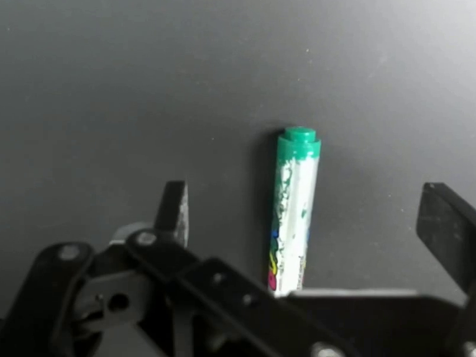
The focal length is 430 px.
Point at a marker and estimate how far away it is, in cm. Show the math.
Position in the image: (299, 145)
Edges: (273, 210), (311, 213)
Apparent size = √((311 − 273)² + (213 − 210)²) = 38 px
Real size ≈ 1.8 cm
Distance = focal length × real size / apparent size = 430 × 1.8 / 38 = 20.4 cm
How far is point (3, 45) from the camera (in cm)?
19.6
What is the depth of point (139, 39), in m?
0.198
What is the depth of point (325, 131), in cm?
21.1
